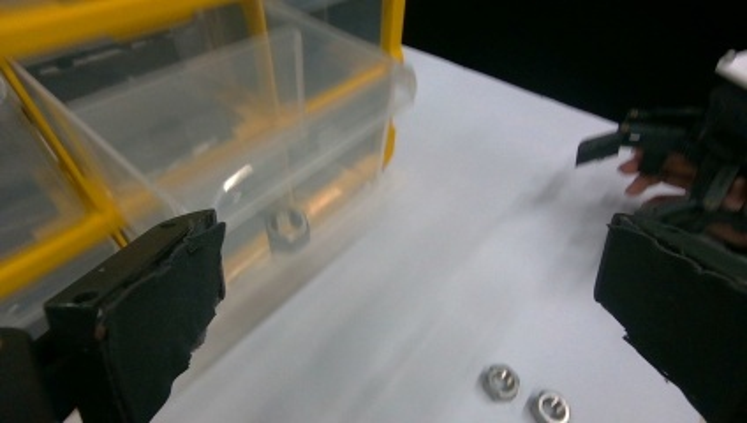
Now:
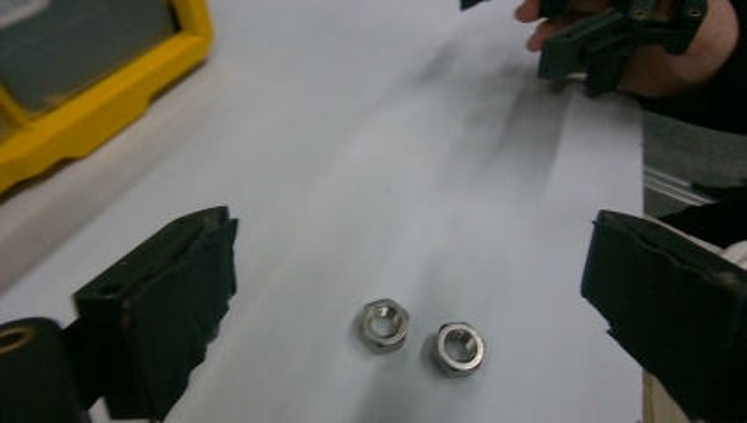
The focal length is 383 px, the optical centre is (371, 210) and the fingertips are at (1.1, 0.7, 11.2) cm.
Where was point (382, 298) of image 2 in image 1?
[501, 362]
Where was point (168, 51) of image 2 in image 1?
[369, 164]
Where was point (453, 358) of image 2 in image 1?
[548, 414]
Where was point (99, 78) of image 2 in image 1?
[328, 183]
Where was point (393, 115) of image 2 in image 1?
[513, 228]
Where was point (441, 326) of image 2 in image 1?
[540, 392]
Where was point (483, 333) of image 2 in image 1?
[570, 401]
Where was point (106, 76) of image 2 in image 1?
[332, 181]
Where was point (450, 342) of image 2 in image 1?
[546, 405]
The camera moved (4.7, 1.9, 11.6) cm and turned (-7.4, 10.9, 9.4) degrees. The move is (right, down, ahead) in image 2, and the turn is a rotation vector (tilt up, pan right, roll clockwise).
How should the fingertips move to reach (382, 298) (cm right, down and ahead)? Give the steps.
In image 1: (501, 362)
Lens distortion: small
Without the rotation = (501, 362) rotated by (7.4, -10.9, -9.4) degrees = (438, 286)
Disparity in x = 438 - 382 = 56 px
Pixels from centre = 438 - 371 = 67 px
Depth = (focal length * move right - pixels from centre * move ahead) / disparity = (383 * 4.7 - 67 * 11.6) / 56 = (1800.1 - 777.2) / 56 = 1022.9 / 56 = 18.3 cm
Right of the camera = (x - centre x) * depth / focal length = (382 - 371) * 18.3 / 383 = 0.5 cm
Down from the camera = (y - centre y) * depth / focal length = (298 - 210) * 18.3 / 383 = 4.2 cm
Offset = (right, down, depth) - fingertips = (0.5, 4.2, 18.3) - (1.1, 0.7, 11.2) = (-0.6, 3.5, 7.1) cm
Is that point where the fingertips would close? no
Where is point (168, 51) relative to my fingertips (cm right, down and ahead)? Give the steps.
In image 1: (369, 164)
Lens distortion: small
Without the rotation = (369, 164) rotated by (7.4, -10.9, -9.4) degrees = (282, 118)
Disparity in x = 282 - 168 = 114 px
Pixels from centre = 282 - 371 = -89 px
Depth = (focal length * move right - pixels from centre * move ahead) / disparity = (383 * 4.7 - (-89) * 11.6) / 114 = (1800.1 - (-1032.4)) / 114 = 2832.5 / 114 = 24.8 cm
Right of the camera: about -13.3 cm
Down from the camera: about -10.4 cm
Offset = (right, down, depth) - fingertips = (-13.3, -10.4, 24.8) - (1.1, 0.7, 11.2) = (-14.4, -11.1, 13.6) cm
Is that point where the fingertips would close? no
